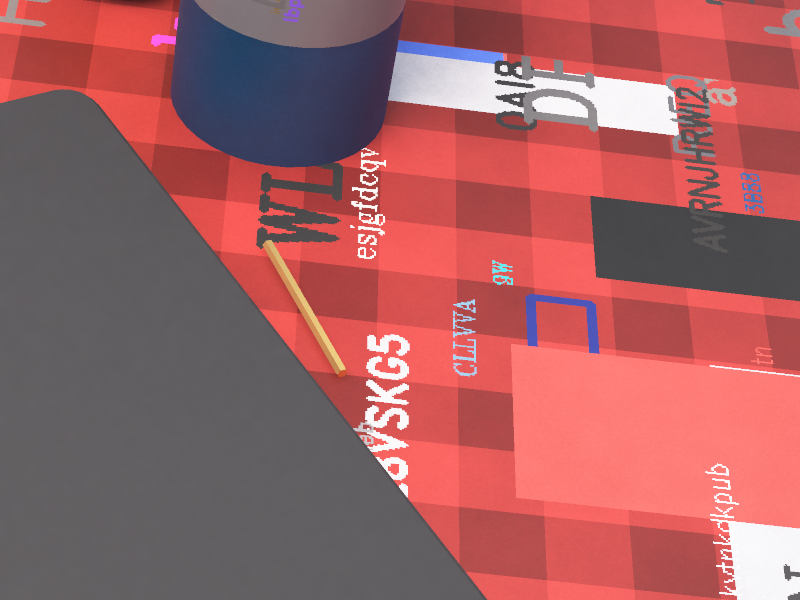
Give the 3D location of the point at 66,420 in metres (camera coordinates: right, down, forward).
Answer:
(-0.077, 0.028, 0.592)

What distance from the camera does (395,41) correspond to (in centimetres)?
69.0

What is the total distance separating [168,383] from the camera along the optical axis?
23.87 inches

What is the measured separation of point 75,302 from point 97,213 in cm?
3.4

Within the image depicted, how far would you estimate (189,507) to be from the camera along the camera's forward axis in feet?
1.895

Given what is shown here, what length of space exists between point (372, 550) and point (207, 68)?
0.536 feet

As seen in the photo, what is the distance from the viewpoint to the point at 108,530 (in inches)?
22.40

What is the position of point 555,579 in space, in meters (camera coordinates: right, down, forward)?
(0.036, 0.064, 0.594)

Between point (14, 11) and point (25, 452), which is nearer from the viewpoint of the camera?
point (25, 452)

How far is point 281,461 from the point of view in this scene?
1.944ft

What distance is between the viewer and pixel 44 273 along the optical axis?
62.9 centimetres

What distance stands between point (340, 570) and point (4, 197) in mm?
144

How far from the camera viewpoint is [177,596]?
1.829ft

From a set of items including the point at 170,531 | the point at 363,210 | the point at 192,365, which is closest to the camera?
the point at 170,531

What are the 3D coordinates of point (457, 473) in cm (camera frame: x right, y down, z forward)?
(1.4, 4.1, 61.5)

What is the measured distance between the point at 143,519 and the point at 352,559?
0.155ft

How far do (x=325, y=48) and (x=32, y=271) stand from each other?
0.326 feet

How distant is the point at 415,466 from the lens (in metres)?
0.615

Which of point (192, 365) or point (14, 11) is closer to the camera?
point (192, 365)

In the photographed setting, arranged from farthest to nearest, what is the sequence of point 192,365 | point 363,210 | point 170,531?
point 363,210 → point 192,365 → point 170,531

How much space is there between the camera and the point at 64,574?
558 mm

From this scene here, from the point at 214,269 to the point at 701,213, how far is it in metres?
0.145

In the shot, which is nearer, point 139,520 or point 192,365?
point 139,520
